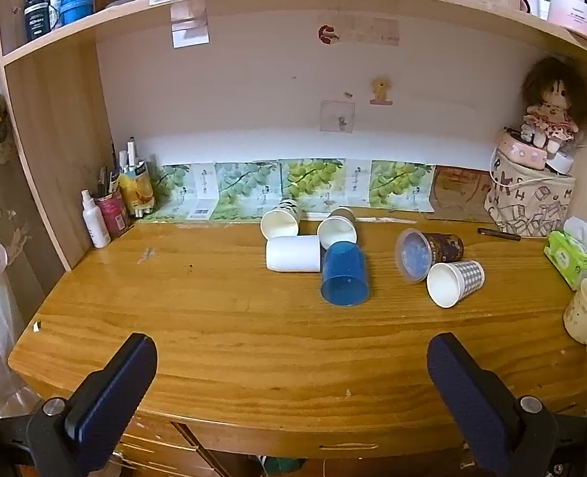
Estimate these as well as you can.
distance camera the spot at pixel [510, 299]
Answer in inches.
Estimated at 19.2 in.
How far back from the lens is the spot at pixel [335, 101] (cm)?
Estimated at 65.4 cm.
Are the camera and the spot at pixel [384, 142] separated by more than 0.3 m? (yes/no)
yes
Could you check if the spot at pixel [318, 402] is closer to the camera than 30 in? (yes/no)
yes
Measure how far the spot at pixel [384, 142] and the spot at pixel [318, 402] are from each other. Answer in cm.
Approximately 56.3 cm.
